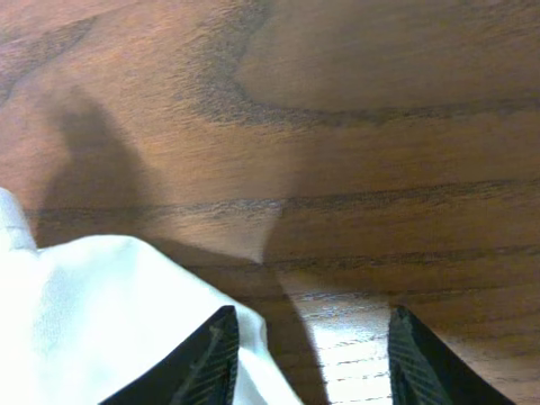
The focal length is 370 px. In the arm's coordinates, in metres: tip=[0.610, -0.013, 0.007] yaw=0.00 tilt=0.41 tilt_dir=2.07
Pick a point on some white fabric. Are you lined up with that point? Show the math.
White fabric: at (78, 309)
Spot straight below the gripper: (322, 315)
Gap right in the image ≈ -0.080 m
Gap up in the image ≈ -0.003 m
Image right, in the arm's axes = (cos(yaw), sin(yaw)) = (cos(0.00), sin(0.00)) = (1.000, 0.000)
Image up, in the arm's axes = (-sin(yaw), cos(yaw)) = (0.000, 1.000)
Move = gap right · image right + gap up · image up = -0.080 · (1.000, 0.000) + (-0.003) · (0.000, 1.000) = (-0.080, -0.003) m
New position = tip + move = (0.610, -0.013) + (-0.080, -0.003) = (0.530, -0.016) m
Distance to move = √((-0.080)² + (-0.003)²) = 0.080 m
Lined up (within 0.02 m)? 0.080 ≥ 0.02, so no
